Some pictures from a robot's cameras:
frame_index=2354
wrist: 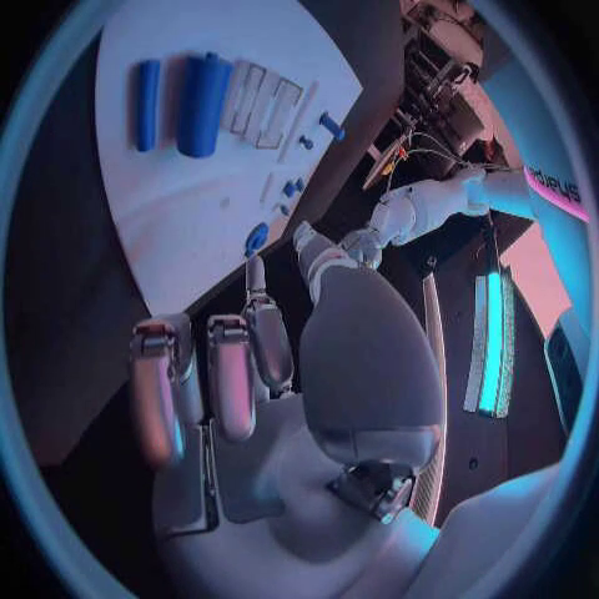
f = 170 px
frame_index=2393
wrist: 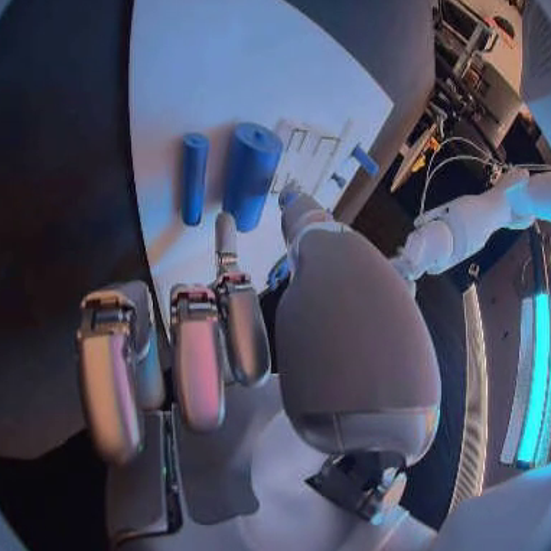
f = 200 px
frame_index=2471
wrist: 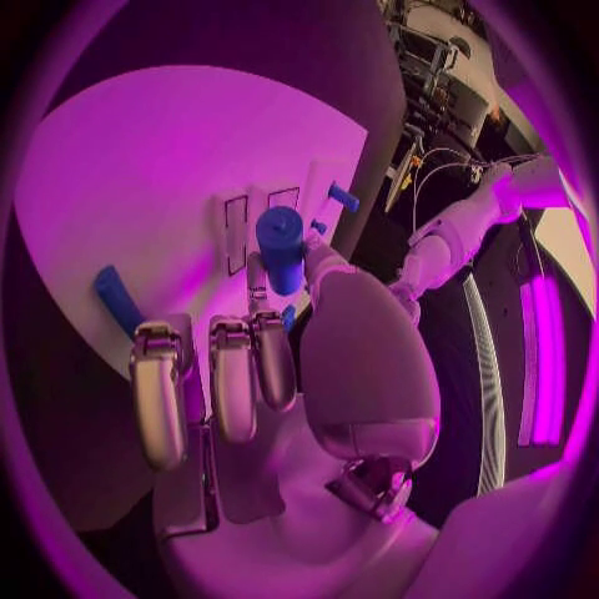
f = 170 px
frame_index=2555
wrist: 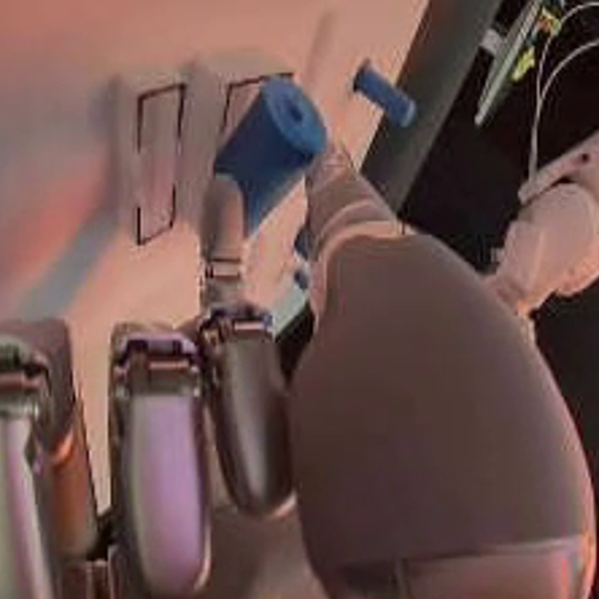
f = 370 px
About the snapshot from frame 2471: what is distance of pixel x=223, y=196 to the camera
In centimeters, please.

9.9 centimeters

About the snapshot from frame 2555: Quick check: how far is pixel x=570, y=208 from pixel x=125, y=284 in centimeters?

37.2 centimeters

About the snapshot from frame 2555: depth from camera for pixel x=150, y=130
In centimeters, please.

11.2 centimeters

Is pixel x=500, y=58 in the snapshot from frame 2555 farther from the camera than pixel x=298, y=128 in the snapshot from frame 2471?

yes

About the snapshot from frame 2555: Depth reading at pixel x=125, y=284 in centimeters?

16.5 centimeters

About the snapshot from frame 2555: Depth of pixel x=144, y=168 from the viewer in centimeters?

11.9 centimeters

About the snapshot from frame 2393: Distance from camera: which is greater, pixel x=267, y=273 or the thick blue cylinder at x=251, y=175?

pixel x=267, y=273

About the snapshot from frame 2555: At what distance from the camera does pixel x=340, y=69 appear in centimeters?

21.1 centimeters

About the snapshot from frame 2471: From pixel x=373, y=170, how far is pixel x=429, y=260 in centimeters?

24.8 centimeters

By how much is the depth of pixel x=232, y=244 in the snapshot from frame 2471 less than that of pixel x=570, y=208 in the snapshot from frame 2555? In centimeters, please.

16.7 centimeters

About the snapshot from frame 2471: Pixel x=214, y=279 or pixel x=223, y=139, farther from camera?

pixel x=214, y=279

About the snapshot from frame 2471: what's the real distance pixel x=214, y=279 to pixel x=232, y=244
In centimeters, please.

3.6 centimeters

